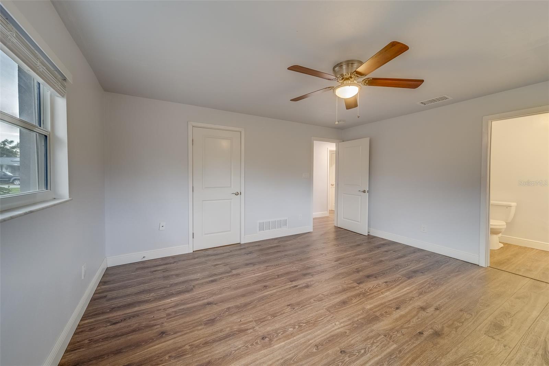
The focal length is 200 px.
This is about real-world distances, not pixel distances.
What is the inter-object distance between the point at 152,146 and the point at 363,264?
3603 mm

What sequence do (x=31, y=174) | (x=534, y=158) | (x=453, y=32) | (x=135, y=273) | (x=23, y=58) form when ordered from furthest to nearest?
(x=534, y=158) → (x=135, y=273) → (x=453, y=32) → (x=31, y=174) → (x=23, y=58)

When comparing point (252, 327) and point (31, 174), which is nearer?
point (31, 174)

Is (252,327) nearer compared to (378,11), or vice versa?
(378,11)

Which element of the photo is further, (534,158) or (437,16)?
(534,158)

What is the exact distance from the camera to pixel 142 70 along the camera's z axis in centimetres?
221

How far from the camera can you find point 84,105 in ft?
6.50

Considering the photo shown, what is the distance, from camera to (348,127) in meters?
4.84

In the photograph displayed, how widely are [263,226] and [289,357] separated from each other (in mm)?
2675

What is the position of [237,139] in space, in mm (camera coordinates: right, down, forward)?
(-692, -807, 3768)

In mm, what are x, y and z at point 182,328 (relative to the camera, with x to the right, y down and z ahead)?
(-788, 1243, 1733)

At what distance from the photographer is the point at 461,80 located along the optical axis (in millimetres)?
2363

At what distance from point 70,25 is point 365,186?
15.3 ft

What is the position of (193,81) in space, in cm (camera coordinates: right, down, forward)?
(-99, -123, 246)

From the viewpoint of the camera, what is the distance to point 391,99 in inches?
117

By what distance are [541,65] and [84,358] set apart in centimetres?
474

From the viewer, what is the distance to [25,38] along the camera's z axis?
1.09 m

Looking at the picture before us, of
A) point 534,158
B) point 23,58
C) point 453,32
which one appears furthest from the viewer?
point 534,158

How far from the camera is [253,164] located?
392 cm

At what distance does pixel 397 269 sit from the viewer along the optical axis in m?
2.80

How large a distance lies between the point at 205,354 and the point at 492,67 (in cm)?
371

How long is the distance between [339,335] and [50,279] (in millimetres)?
2101

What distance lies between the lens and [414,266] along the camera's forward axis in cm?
290
